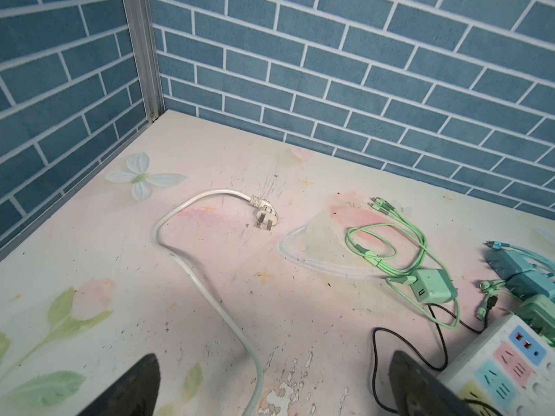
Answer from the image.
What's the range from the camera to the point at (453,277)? 37.3 cm
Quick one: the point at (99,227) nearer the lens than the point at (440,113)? Yep
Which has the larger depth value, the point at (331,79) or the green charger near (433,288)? The point at (331,79)
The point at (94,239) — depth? 29.2 cm
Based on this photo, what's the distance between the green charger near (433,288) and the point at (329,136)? 37.1 cm
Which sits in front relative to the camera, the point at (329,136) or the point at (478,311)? The point at (478,311)
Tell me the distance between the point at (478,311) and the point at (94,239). 53.7 cm
